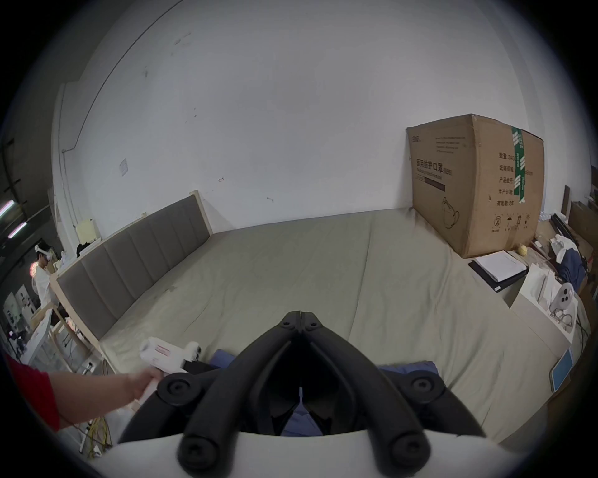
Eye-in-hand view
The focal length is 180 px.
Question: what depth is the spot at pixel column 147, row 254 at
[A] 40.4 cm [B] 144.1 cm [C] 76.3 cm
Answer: [C] 76.3 cm

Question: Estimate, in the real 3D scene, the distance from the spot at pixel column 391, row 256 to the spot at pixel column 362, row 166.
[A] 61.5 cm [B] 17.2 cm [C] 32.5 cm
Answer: [A] 61.5 cm

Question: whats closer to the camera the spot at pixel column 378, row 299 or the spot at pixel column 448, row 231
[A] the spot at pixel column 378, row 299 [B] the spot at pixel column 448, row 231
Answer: [A] the spot at pixel column 378, row 299

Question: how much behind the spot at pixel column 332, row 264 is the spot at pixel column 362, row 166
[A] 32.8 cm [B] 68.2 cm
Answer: [A] 32.8 cm

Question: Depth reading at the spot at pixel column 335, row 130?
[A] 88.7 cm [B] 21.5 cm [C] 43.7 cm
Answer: [A] 88.7 cm

